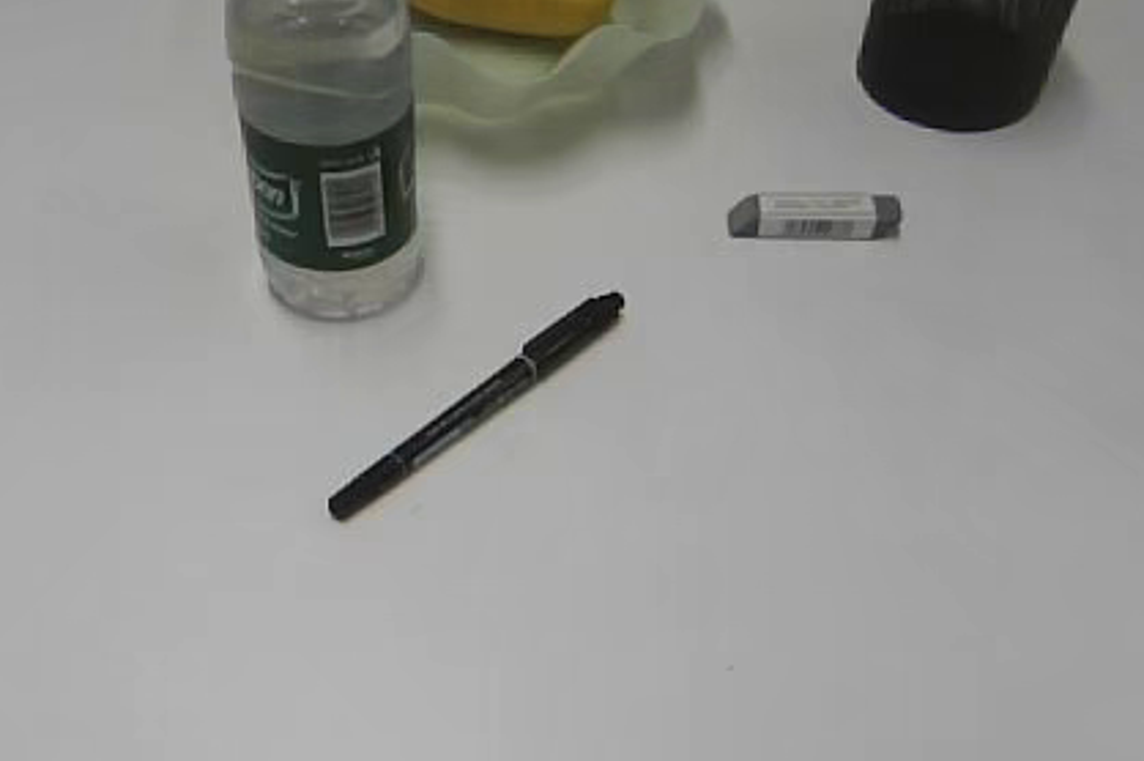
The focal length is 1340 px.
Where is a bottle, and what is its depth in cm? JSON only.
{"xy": [316, 17], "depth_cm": 41.5}
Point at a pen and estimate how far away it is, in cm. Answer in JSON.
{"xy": [595, 313], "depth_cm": 48.8}
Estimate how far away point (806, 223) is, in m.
0.52
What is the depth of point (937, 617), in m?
0.42
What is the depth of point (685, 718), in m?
0.40
